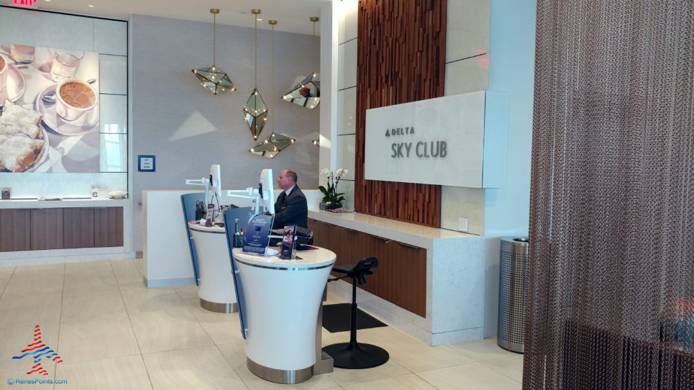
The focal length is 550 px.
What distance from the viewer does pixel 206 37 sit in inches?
356

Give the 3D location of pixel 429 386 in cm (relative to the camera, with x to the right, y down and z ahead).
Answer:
(60, 139, 398)

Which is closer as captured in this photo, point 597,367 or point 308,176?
point 597,367

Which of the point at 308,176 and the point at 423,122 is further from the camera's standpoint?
the point at 308,176

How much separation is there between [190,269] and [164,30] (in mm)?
4068

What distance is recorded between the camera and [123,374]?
408 cm

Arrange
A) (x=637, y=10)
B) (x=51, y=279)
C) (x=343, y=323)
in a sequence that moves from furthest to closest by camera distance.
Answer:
(x=51, y=279) > (x=343, y=323) > (x=637, y=10)

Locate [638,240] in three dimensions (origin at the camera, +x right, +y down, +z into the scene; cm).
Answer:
(135, 21, 254)

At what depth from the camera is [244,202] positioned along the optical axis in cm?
737

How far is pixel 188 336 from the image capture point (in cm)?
500

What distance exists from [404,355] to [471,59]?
2.74m

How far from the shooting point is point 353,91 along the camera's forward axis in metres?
7.17

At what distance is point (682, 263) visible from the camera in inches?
92.7

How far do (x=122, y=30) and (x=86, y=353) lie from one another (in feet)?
20.1

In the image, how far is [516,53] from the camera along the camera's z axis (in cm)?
502

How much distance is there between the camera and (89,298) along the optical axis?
6270 mm

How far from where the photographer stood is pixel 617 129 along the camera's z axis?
8.66ft

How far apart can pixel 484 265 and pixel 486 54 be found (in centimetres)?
191

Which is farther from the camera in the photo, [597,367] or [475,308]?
[475,308]

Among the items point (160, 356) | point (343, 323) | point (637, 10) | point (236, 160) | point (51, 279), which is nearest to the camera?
point (637, 10)

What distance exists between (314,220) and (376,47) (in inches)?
92.0

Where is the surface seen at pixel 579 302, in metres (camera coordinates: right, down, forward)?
(1.20, 0.56, 2.83)

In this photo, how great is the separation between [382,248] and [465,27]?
7.54ft
